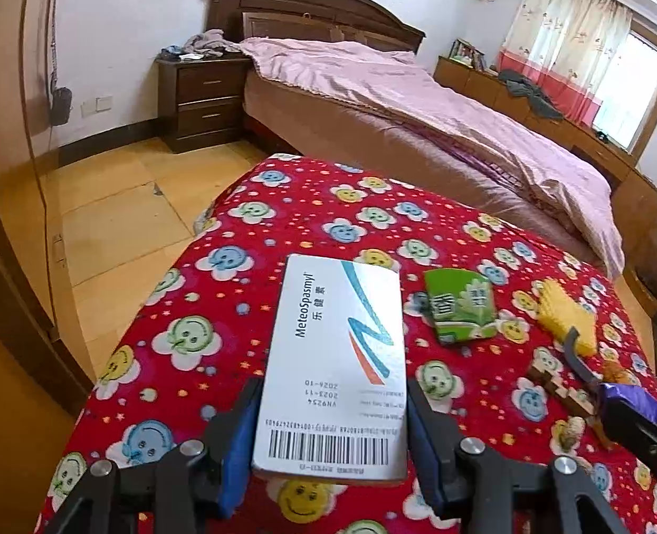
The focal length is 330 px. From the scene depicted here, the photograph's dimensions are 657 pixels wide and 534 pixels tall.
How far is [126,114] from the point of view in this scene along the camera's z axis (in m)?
1.45

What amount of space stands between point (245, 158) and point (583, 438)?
1712 millimetres

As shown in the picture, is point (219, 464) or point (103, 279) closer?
point (219, 464)

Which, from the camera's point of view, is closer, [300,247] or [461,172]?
[300,247]

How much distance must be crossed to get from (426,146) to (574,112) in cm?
279.2

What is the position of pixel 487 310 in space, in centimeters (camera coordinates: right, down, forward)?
(12.4, 3.1, 22.9)

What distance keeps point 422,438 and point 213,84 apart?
5.854 ft

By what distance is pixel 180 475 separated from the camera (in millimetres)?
60

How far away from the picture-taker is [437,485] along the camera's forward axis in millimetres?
64

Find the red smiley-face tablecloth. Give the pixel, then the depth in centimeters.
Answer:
(213, 333), 19.1 centimeters

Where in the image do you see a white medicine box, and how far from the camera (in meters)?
(340, 354), 0.108 meters

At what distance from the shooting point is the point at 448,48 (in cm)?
293.1

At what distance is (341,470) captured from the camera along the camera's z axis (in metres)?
0.08

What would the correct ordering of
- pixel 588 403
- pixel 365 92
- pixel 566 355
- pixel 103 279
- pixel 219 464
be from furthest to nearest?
pixel 365 92 → pixel 103 279 → pixel 566 355 → pixel 588 403 → pixel 219 464

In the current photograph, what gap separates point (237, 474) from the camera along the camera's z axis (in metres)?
0.07

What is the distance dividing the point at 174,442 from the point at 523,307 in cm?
31.0

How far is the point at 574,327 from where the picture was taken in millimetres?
231

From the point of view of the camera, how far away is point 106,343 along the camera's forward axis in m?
0.71

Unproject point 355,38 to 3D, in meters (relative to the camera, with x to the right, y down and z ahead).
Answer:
(0.192, -1.793, 2.062)
